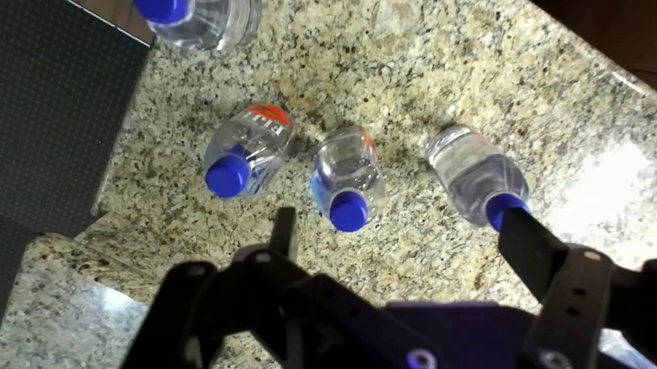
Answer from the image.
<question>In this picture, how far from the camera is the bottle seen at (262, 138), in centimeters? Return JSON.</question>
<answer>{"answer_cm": 32.9}</answer>
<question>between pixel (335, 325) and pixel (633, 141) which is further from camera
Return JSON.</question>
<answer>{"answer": "pixel (633, 141)"}</answer>
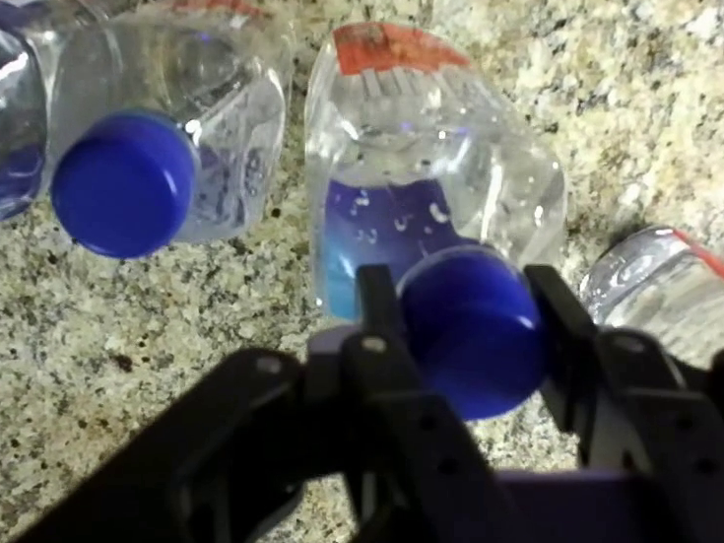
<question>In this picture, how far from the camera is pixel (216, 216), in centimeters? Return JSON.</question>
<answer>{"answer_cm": 20.2}</answer>
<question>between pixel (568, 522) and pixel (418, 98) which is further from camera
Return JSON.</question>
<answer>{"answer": "pixel (418, 98)"}</answer>
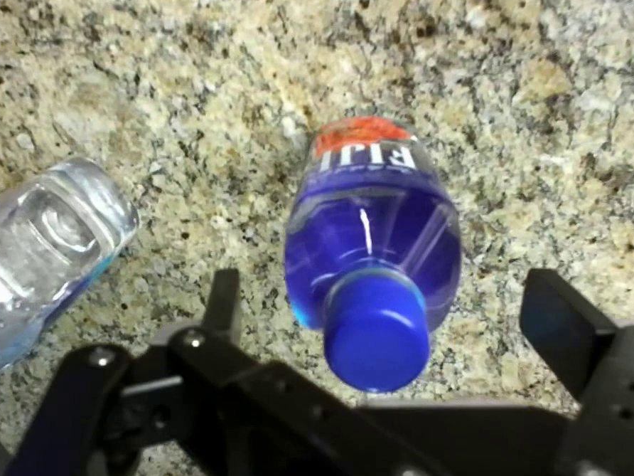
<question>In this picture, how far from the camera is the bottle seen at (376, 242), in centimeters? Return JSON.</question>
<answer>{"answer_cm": 17.0}</answer>
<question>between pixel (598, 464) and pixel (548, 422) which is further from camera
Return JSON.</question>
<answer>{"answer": "pixel (548, 422)"}</answer>
